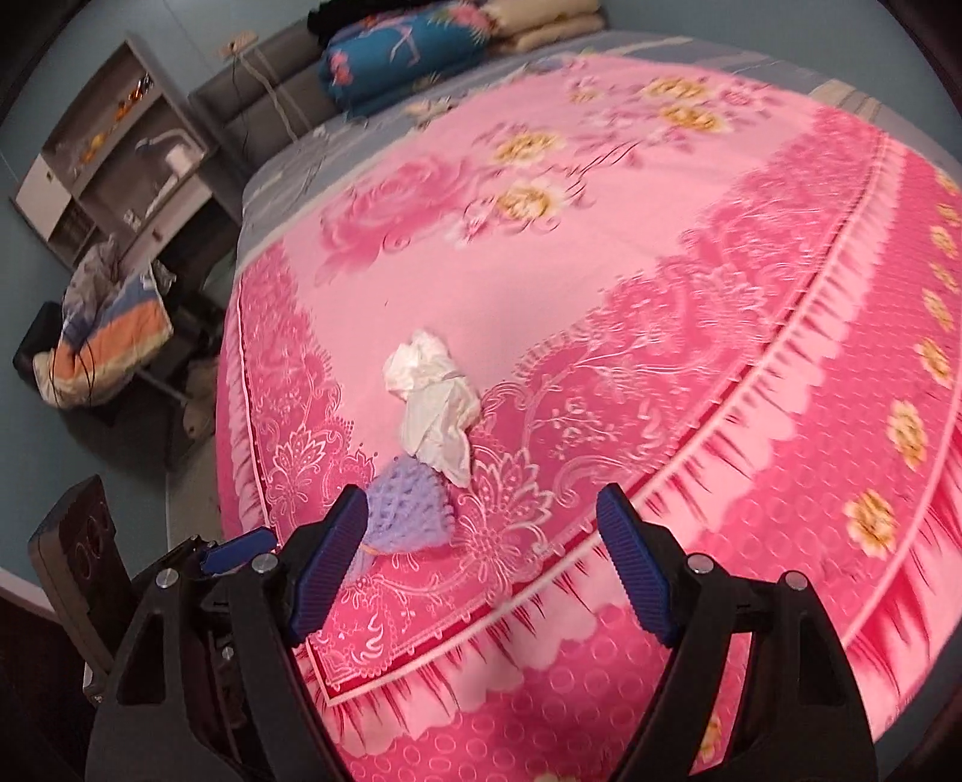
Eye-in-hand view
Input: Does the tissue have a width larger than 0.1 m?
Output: no
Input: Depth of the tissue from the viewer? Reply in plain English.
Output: The camera is 0.267 m from the tissue.
